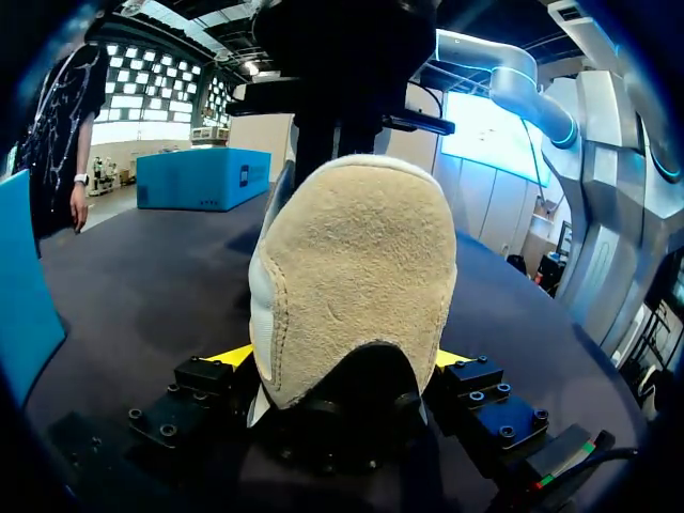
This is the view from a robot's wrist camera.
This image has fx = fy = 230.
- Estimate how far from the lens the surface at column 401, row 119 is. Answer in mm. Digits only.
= 105
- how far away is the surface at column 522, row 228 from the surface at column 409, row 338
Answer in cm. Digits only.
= 317.3
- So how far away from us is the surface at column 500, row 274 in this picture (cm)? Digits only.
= 34.3
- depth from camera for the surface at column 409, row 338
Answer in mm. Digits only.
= 61
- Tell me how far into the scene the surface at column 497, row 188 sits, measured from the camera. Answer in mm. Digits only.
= 2029
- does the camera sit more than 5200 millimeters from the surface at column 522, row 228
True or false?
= False
